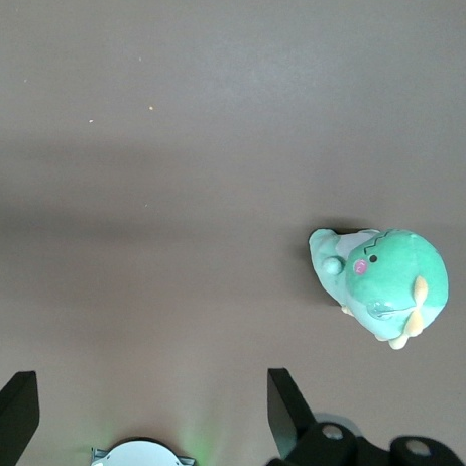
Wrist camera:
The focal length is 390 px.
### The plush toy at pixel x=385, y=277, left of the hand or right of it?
right

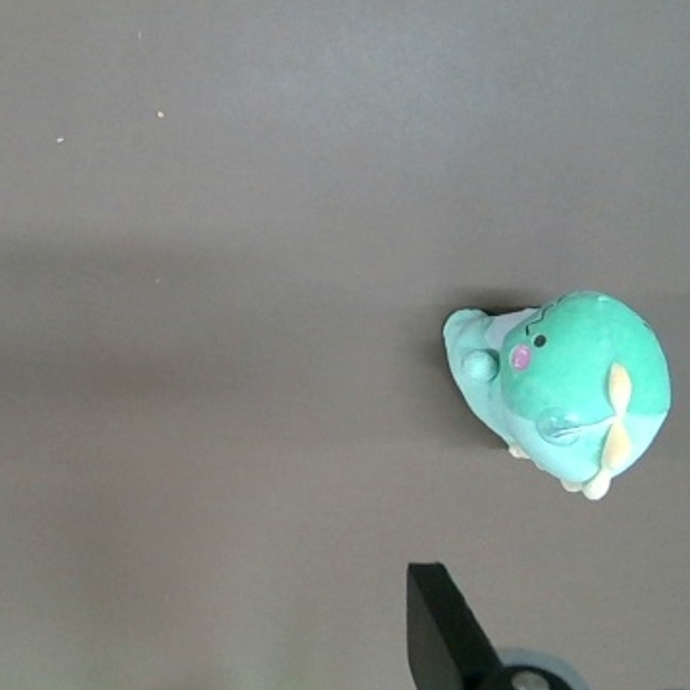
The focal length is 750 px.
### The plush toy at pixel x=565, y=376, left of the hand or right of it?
right

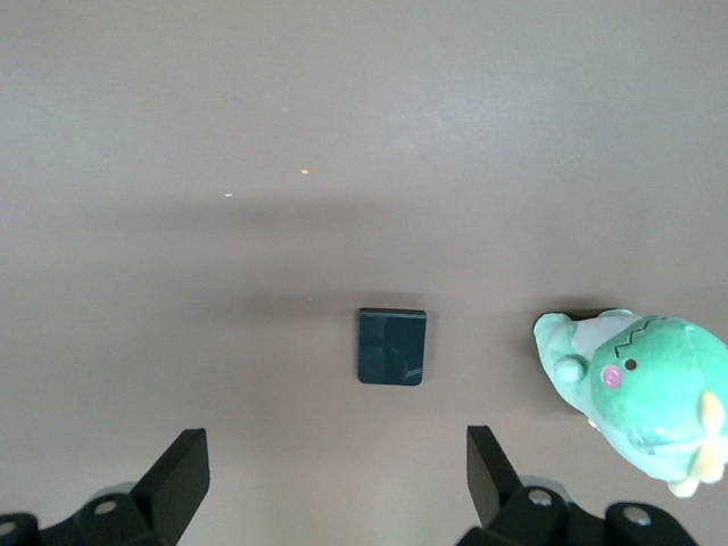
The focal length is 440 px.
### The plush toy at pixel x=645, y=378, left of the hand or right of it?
right

